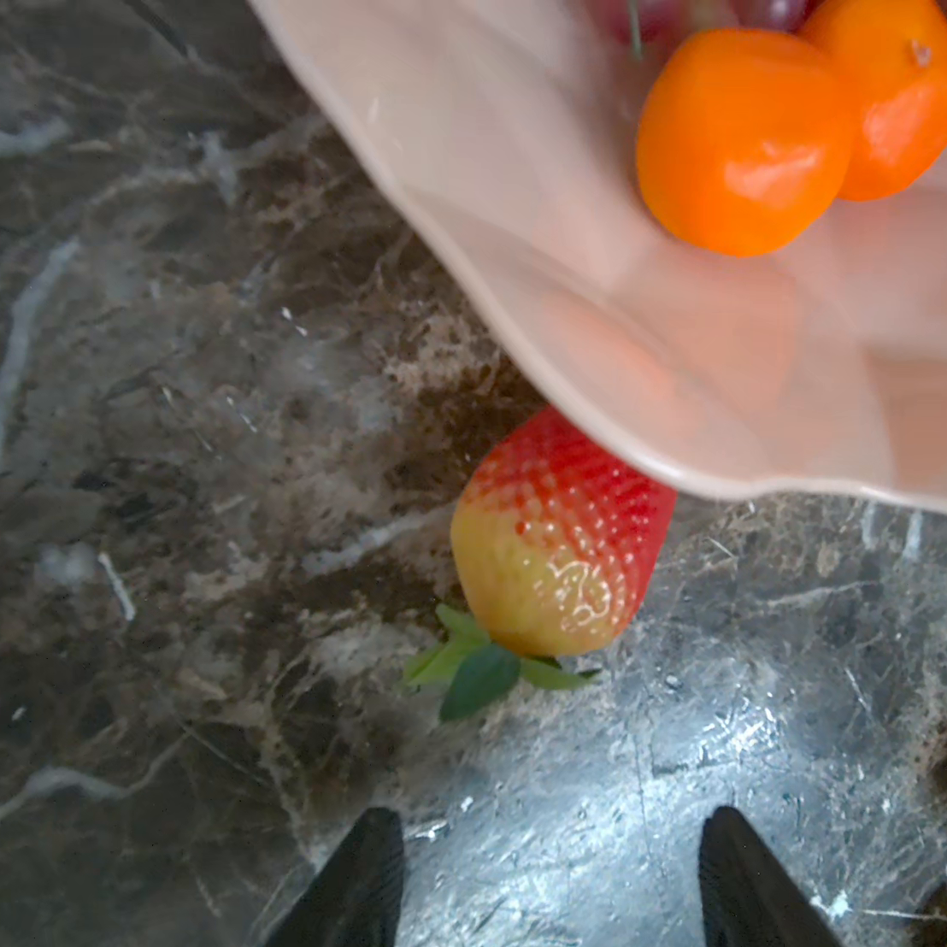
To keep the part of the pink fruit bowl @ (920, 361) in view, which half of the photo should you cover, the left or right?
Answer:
Left.
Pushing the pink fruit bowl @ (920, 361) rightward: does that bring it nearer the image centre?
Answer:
No.
